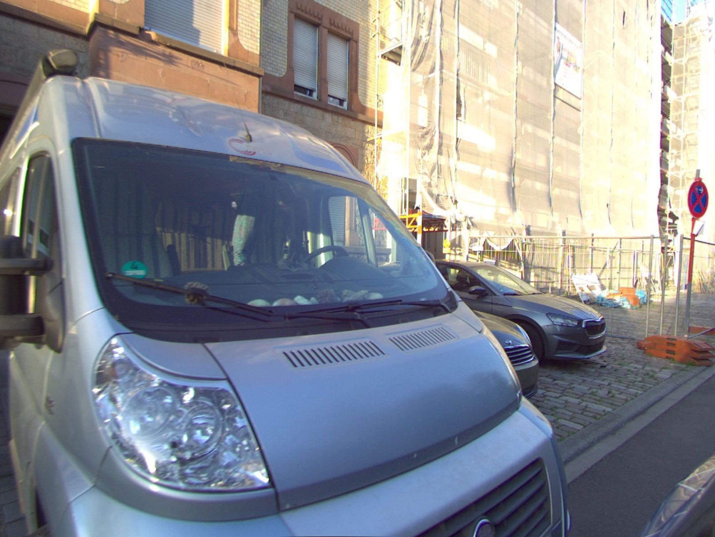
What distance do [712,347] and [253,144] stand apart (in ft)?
31.0

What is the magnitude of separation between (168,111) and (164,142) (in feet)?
0.94

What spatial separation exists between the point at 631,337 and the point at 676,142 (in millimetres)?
25138

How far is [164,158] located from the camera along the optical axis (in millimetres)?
2020

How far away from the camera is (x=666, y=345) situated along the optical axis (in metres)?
7.61

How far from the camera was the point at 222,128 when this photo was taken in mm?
2315

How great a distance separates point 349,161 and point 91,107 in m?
1.69

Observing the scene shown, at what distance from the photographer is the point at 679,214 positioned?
3050 centimetres

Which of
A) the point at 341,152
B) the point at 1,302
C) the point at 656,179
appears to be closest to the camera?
the point at 1,302

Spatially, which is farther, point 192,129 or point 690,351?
point 690,351

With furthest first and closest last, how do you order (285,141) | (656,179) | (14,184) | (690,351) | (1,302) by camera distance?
(656,179)
(690,351)
(14,184)
(285,141)
(1,302)

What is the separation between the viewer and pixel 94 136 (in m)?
1.78

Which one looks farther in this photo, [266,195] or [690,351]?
[690,351]

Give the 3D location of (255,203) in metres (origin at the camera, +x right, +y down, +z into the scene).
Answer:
(-0.71, -0.43, 3.03)

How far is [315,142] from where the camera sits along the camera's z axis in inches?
110

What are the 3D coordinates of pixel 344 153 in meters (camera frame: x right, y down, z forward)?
(-0.09, -0.75, 3.00)

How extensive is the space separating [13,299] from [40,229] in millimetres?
857

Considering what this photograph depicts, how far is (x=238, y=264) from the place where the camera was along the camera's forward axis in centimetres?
177

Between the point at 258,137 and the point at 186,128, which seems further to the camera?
the point at 258,137

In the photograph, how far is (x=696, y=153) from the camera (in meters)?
27.4

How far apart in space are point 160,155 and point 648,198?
84.0 ft

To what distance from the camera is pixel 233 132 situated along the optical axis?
2314mm

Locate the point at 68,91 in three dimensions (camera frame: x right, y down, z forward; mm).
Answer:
(-1328, -778, 1961)
